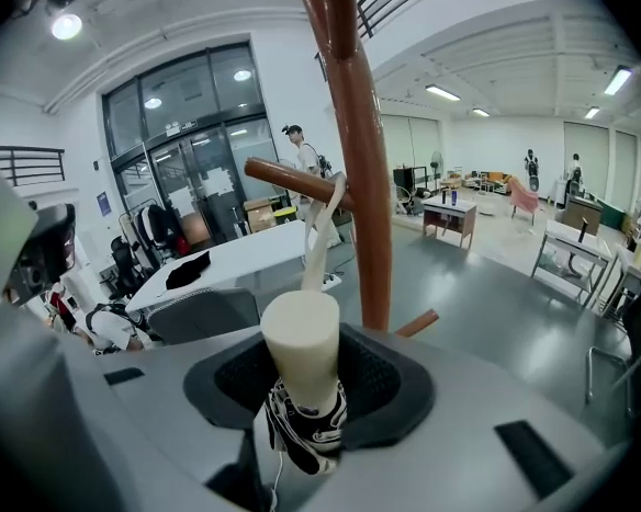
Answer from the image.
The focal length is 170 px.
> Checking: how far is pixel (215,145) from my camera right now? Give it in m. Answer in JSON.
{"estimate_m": 2.504}
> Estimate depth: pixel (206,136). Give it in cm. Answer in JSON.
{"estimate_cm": 235.3}
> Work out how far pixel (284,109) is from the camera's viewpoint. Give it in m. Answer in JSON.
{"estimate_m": 2.462}
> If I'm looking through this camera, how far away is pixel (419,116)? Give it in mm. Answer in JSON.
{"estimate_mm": 3749}
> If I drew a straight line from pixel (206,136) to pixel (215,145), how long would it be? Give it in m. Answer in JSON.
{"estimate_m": 0.260}
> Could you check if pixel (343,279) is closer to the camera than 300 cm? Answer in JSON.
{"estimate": true}
